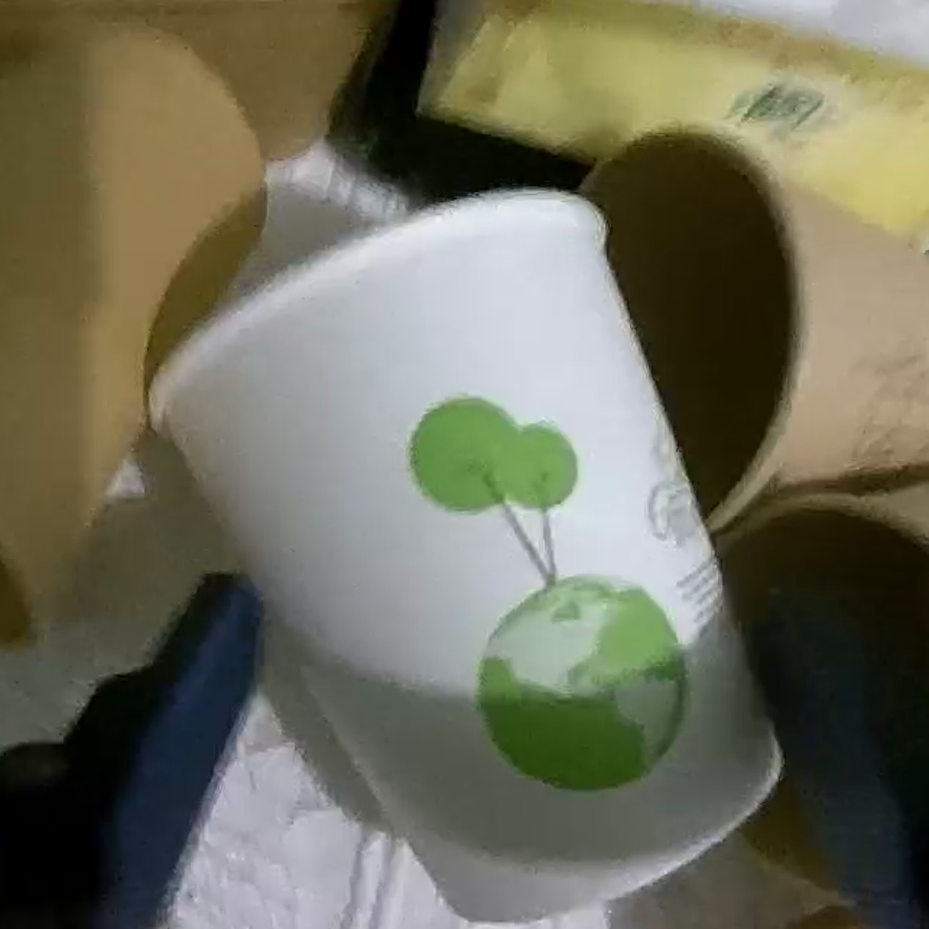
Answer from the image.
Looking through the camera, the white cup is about 3.9 inches away.
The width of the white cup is 2.2 inches.
